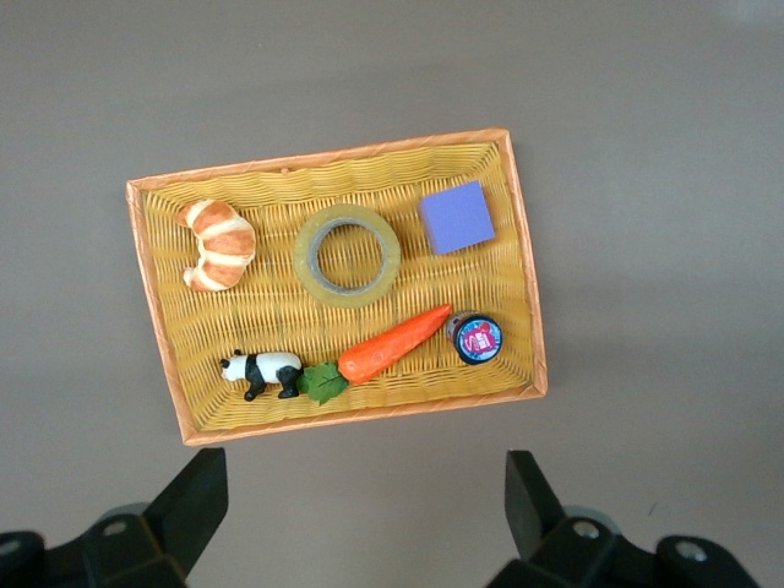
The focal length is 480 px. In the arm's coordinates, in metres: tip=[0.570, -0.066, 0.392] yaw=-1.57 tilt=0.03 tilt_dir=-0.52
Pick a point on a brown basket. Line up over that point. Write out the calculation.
Brown basket: pixel (267, 312)
Spot straight below the gripper: (382, 334)
Offset right in the picture ≈ -0.133 m
Offset up in the picture ≈ 0.025 m
Picture right, in the arm's axes = (cos(yaw), sin(yaw)) = (cos(-1.57), sin(-1.57)) = (0.001, -1.000)
Picture up, in the arm's axes = (-sin(yaw), cos(yaw)) = (1.000, 0.001)
Move = offset right × picture right + offset up × picture up = -0.133 × (0.001, -1.000) + 0.025 × (1.000, 0.001) = (0.025, 0.133) m
New position = tip + move = (0.570, -0.066) + (0.025, 0.133) = (0.595, 0.067) m
Distance to move = √(0.025² + 0.133²) = 0.135 m
Lined up to begin with (within 0.02 m)? 0.135 ≥ 0.02, so no
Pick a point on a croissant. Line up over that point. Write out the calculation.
Croissant: pixel (224, 233)
Spot straight below the gripper: (382, 334)
Offset right in the picture ≈ -0.162 m
Offset up in the picture ≈ 0.114 m
Picture right, in the arm's axes = (cos(yaw), sin(yaw)) = (cos(-1.57), sin(-1.57)) = (0.001, -1.000)
Picture up, in the arm's axes = (-sin(yaw), cos(yaw)) = (1.000, 0.001)
Move = offset right × picture right + offset up × picture up = -0.162 × (0.001, -1.000) + 0.114 × (1.000, 0.001) = (0.114, 0.162) m
New position = tip + move = (0.570, -0.066) + (0.114, 0.162) = (0.684, 0.096) m
Distance to move = √(0.114² + 0.162²) = 0.198 m
Lined up to begin with (within 0.02 m)? 0.198 ≥ 0.02, so no
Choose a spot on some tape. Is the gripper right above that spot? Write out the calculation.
Tape: pixel (341, 214)
Spot straight below the gripper: (382, 334)
Offset right in the picture ≈ -0.040 m
Offset up in the picture ≈ 0.130 m
Picture right, in the arm's axes = (cos(yaw), sin(yaw)) = (cos(-1.57), sin(-1.57)) = (0.001, -1.000)
Picture up, in the arm's axes = (-sin(yaw), cos(yaw)) = (1.000, 0.001)
Move = offset right × picture right + offset up × picture up = -0.040 × (0.001, -1.000) + 0.130 × (1.000, 0.001) = (0.130, 0.040) m
New position = tip + move = (0.570, -0.066) + (0.130, 0.040) = (0.700, -0.026) m
Distance to move = √(0.130² + 0.040²) = 0.136 m
Lined up (within 0.02 m)? 0.136 ≥ 0.02, so no
